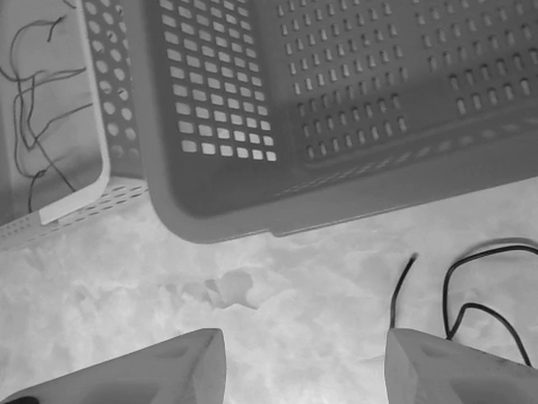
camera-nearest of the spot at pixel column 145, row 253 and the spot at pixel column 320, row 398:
spot at pixel column 320, row 398
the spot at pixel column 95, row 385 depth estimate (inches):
2.9
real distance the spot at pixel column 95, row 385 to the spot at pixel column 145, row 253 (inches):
11.6
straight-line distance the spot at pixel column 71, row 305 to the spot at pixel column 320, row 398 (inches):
9.0
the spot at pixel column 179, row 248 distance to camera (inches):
13.6
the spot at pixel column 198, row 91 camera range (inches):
9.9
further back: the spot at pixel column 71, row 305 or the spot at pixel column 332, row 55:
spot at pixel column 71, row 305
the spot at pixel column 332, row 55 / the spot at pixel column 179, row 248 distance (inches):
7.1
